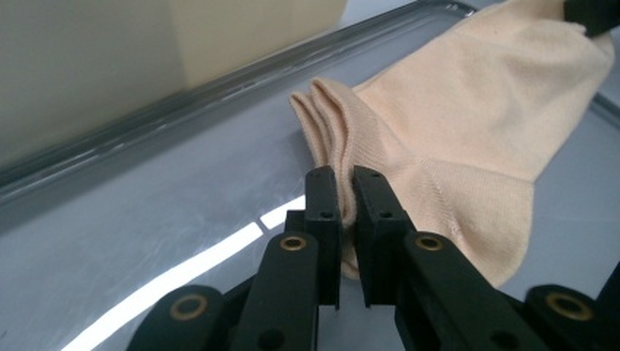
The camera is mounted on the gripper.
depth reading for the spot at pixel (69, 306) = 0.099m
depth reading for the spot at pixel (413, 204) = 0.111m
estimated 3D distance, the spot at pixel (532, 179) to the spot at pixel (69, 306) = 0.185m
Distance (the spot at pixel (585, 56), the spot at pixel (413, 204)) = 0.140m
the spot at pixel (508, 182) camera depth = 0.131m
